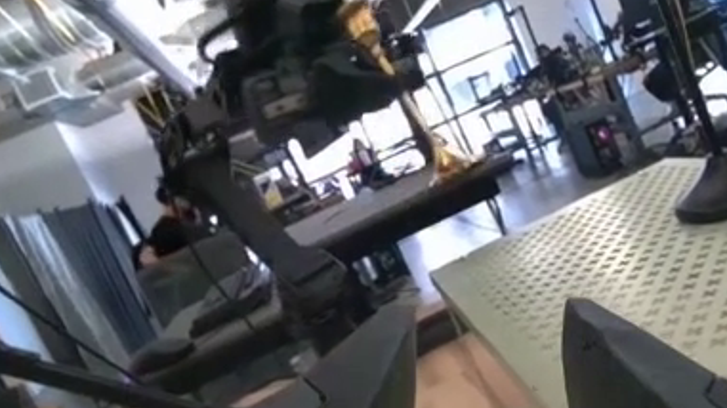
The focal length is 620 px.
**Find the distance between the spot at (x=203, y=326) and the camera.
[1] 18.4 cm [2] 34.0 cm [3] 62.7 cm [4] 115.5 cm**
4

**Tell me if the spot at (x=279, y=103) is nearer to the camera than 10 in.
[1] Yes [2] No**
2

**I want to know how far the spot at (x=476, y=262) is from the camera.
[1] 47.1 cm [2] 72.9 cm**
1

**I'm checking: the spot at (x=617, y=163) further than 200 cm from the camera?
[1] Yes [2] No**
1

